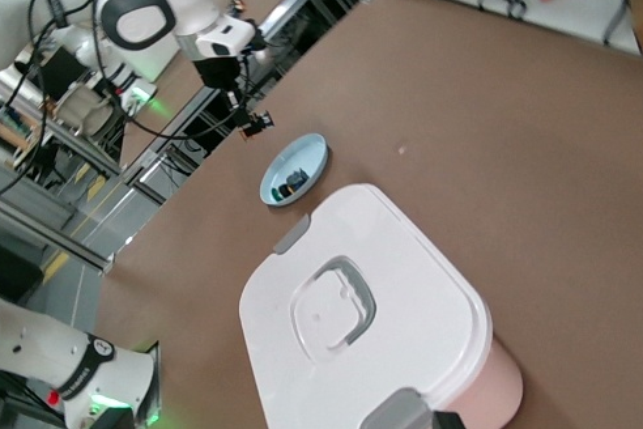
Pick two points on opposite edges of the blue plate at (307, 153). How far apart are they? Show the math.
True size ~ 18.3 cm
Opposite edges: (264, 201), (325, 140)
Apparent size = sqrt((325 - 264)**2 + (201 - 140)**2) = 86 px
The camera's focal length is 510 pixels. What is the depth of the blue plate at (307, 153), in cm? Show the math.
Depth = focal length * true size / apparent size = 510 * 18.3 / 86 = 108.5 cm
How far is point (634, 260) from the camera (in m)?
0.505
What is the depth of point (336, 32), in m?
1.386
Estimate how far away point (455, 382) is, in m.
0.395
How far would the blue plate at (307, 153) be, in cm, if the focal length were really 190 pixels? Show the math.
Depth = focal length * true size / apparent size = 190 * 18.3 / 86 = 40.4 cm
